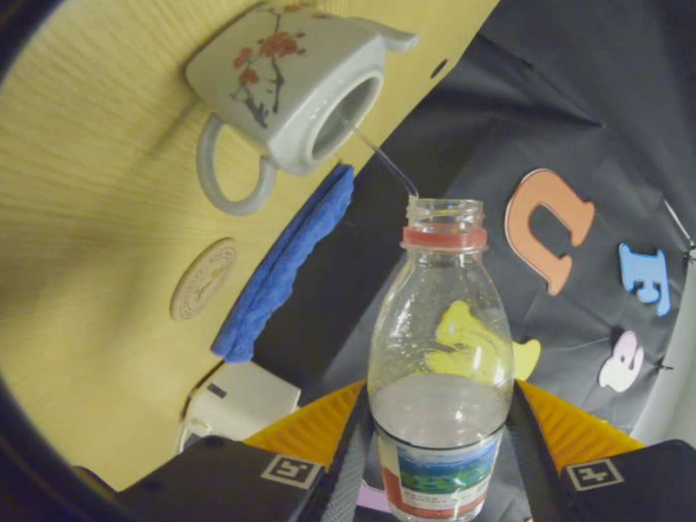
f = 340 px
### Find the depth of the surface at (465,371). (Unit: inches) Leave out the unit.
4

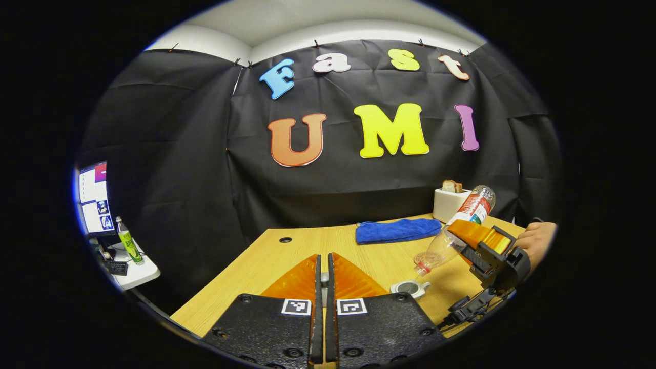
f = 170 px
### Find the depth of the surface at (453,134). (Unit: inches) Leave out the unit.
24

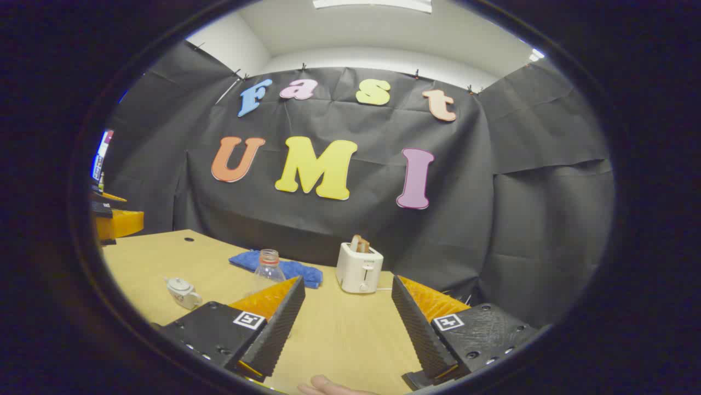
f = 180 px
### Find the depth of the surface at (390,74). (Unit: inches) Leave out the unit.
36

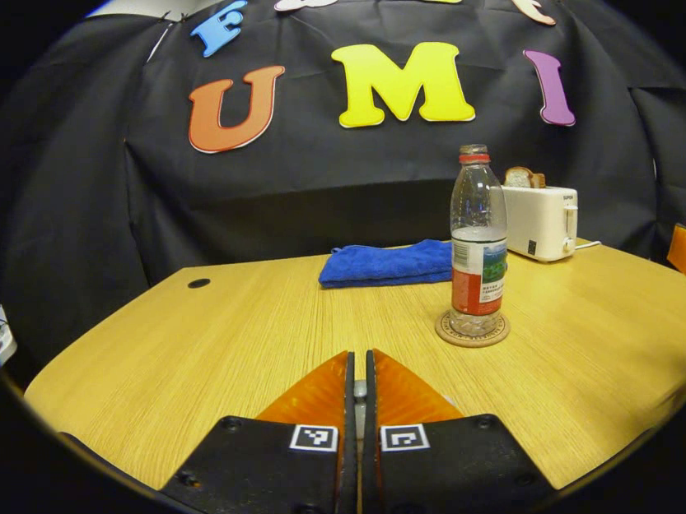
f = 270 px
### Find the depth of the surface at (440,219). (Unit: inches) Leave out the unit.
24

